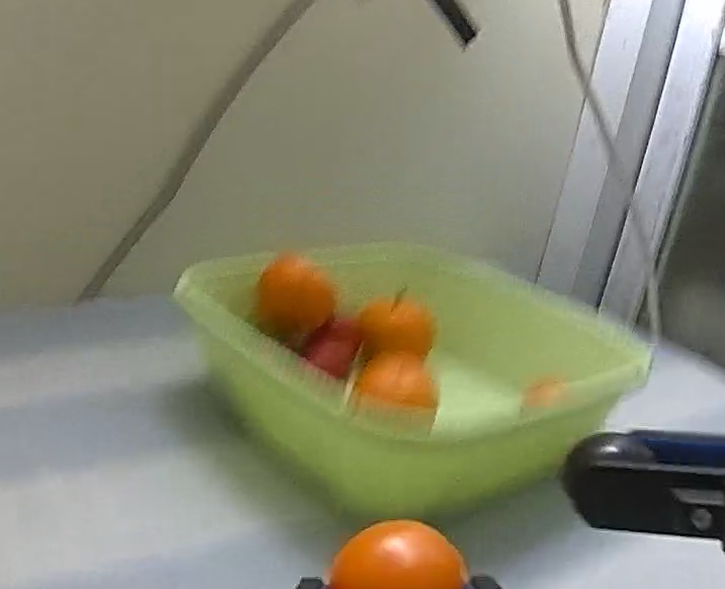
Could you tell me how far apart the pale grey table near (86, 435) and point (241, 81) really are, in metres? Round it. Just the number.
0.26
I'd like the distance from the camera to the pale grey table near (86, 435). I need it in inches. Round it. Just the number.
11
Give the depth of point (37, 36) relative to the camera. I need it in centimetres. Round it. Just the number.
37
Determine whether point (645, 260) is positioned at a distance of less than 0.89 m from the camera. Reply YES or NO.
YES
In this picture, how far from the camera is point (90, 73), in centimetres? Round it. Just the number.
40
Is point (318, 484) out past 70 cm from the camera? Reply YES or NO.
NO
